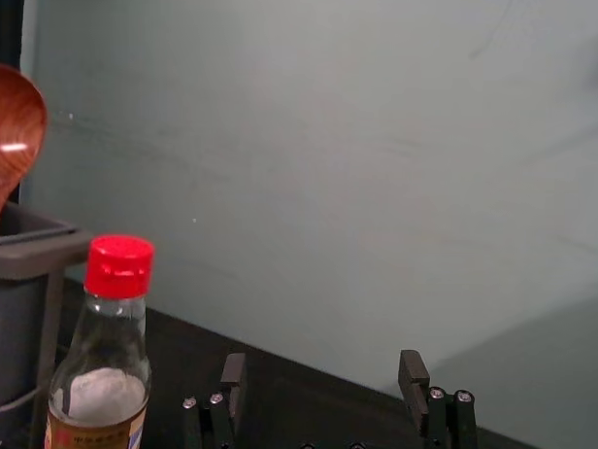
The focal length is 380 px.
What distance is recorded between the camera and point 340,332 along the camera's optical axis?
0.751m

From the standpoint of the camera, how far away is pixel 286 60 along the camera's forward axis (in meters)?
0.682

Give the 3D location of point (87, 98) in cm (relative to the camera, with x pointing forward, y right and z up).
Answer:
(78.8, -44.1, 26.3)

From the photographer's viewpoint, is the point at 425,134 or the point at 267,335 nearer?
the point at 425,134

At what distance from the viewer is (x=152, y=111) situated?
759 millimetres

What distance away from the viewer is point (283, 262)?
29.58 inches

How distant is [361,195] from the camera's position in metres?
0.696

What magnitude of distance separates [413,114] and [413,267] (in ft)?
0.891

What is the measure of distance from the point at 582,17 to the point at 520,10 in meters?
0.088

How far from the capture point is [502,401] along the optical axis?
0.704m

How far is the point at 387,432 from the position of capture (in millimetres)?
359

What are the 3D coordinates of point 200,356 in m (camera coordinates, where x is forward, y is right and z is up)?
(0.403, -0.104, -0.139)

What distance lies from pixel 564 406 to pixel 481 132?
20.10 inches

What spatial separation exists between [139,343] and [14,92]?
0.546 ft

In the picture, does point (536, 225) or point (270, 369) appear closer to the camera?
point (270, 369)

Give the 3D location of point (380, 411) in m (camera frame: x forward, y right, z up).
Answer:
(0.383, 0.081, -0.188)

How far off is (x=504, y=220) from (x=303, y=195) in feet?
1.154

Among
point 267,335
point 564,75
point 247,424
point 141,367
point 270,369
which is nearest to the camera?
point 141,367

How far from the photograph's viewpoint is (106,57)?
2.500 feet

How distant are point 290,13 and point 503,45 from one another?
0.356 meters

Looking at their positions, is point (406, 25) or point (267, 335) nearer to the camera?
point (406, 25)

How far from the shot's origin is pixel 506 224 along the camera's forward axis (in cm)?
65.2

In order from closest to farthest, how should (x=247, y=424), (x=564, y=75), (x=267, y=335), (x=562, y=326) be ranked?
1. (x=247, y=424)
2. (x=564, y=75)
3. (x=562, y=326)
4. (x=267, y=335)
